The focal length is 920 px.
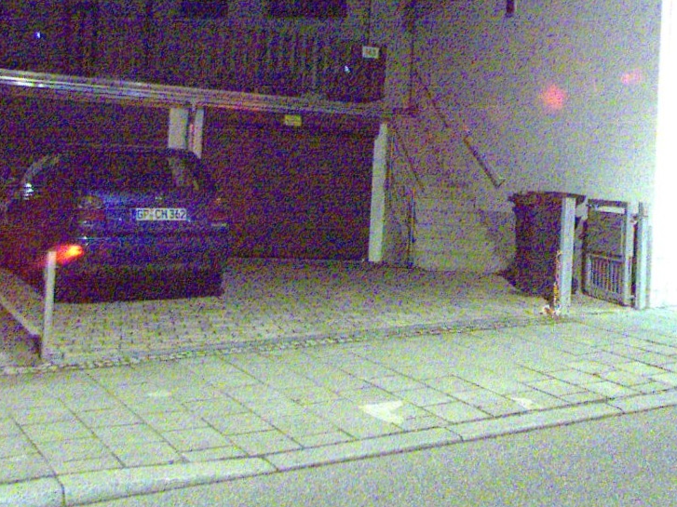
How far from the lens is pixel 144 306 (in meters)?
7.94

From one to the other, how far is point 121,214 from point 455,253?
5.51 meters

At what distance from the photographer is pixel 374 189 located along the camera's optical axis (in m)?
13.9

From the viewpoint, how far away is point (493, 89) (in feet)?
41.4

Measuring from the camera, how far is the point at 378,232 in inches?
548

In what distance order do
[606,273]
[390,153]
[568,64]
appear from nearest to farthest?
[606,273]
[568,64]
[390,153]

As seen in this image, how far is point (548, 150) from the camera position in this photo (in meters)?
10.9

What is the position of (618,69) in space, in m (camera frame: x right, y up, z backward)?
(2.93, 1.85, -9.40)

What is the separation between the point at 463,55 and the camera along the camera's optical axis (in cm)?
1373

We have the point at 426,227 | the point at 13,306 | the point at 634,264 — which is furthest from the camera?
the point at 426,227

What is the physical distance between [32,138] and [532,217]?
6.67m

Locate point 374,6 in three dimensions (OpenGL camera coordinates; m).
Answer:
(0.71, 4.55, -17.23)

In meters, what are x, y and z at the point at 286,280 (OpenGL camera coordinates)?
(-0.54, -0.26, -9.80)

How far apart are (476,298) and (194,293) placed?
2652mm

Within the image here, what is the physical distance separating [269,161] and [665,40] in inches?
241

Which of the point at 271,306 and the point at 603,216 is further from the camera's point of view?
the point at 603,216

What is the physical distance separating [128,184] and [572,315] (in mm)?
4049

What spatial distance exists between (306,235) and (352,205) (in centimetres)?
83

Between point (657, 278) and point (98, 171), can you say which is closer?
point (98, 171)

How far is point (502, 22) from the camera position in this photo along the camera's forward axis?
40.3 ft

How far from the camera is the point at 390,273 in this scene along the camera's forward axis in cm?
1063

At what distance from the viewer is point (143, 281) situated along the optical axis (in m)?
9.24
